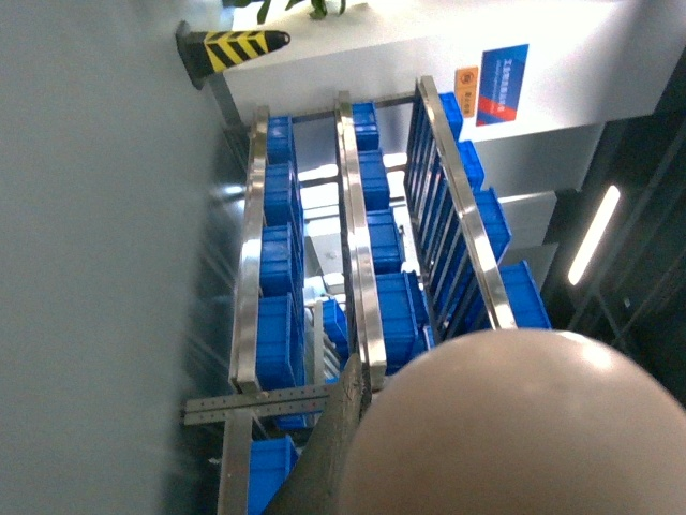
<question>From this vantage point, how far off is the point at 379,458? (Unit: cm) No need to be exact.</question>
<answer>8</answer>
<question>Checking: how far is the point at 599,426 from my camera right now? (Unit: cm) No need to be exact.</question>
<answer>7</answer>
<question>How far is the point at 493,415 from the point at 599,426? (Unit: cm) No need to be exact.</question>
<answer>2</answer>
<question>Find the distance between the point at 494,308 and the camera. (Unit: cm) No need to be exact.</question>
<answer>171</answer>
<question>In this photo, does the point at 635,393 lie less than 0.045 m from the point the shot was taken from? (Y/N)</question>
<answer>N</answer>
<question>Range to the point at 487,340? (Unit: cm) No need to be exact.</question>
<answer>9</answer>
